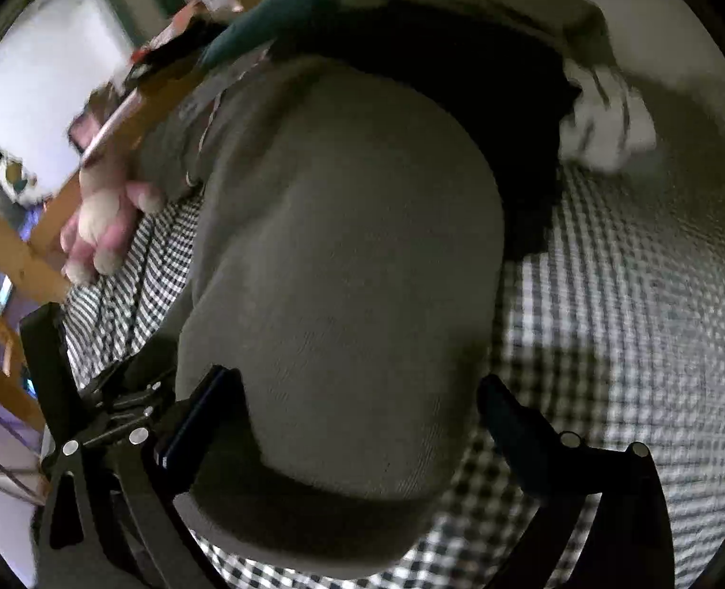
What's the range from the camera to the spot at pixel (x=143, y=338)? Reply in plain English.
Looking through the camera, the spot at pixel (x=143, y=338) is about 12.1 inches away.

What's the range from the camera to the spot at pixel (x=166, y=81)? Reply in plain English.
Looking through the camera, the spot at pixel (x=166, y=81) is about 22.5 inches away.

What's the range from the camera to the spot at pixel (x=166, y=378)? Reply in plain English.
Looking through the camera, the spot at pixel (x=166, y=378) is about 6.4 inches away.

What's the range from the camera to the spot at pixel (x=122, y=267)? Reply in plain English.
Looking through the camera, the spot at pixel (x=122, y=267) is about 16.5 inches away.

What's the range from the camera to the spot at pixel (x=248, y=66)? Reply in plain English.
Looking through the camera, the spot at pixel (x=248, y=66) is about 17.1 inches away.

What's the range from the camera to the spot at pixel (x=289, y=425)? Reply in plain English.
Looking through the camera, the spot at pixel (x=289, y=425) is about 3.6 inches away.

